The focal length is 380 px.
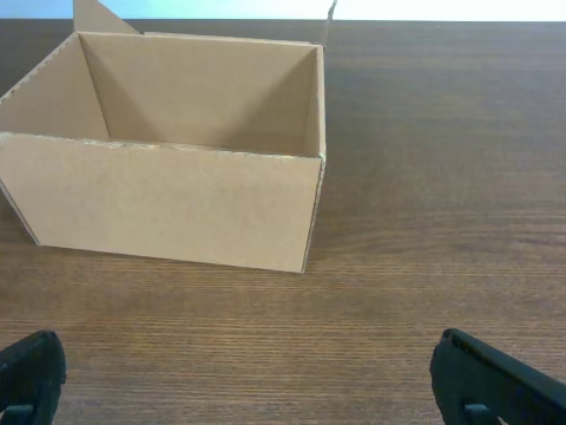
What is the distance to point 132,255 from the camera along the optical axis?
0.874ft

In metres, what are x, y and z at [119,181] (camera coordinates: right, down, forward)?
(-0.093, -0.018, 0.211)

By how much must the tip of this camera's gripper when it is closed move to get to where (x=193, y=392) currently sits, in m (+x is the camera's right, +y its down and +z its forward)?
(-0.042, 0.066, 0.114)

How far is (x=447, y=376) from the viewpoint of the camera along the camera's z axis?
3.64 inches

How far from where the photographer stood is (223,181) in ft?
0.66

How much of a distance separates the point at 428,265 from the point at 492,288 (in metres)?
0.04

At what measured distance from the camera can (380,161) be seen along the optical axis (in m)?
0.35

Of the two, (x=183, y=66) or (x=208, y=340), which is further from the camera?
(x=183, y=66)

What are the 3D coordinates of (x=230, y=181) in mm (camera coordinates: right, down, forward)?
(-28, -16, 202)

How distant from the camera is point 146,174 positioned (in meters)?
0.20

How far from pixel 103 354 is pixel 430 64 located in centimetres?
47.5

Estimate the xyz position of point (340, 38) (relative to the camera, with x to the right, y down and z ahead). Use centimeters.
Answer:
(7.6, -23.5, 52.3)

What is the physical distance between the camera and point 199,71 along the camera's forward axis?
0.30 metres

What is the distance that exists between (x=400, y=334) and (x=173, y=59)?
25.4 centimetres

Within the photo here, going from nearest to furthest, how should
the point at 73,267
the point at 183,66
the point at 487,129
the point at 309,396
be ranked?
the point at 309,396, the point at 73,267, the point at 183,66, the point at 487,129

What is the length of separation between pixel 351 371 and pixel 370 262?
3.16 inches

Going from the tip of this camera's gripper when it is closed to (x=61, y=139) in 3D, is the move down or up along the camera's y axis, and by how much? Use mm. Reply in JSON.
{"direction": "up", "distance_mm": 72}

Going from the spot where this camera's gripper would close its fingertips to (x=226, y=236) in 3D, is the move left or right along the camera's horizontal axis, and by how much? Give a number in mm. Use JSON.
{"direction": "left", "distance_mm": 28}

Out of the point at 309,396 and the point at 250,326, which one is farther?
the point at 250,326

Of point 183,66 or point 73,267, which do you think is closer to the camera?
point 73,267

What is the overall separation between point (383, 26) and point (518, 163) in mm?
301

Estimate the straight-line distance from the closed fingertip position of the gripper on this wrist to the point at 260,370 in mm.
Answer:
138

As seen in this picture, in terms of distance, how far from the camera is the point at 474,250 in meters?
0.29

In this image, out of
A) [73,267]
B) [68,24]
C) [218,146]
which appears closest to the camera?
[73,267]

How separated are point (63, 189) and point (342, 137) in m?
0.25

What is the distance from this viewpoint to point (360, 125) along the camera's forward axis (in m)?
0.39

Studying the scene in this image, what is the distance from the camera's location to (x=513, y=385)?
0.07 m
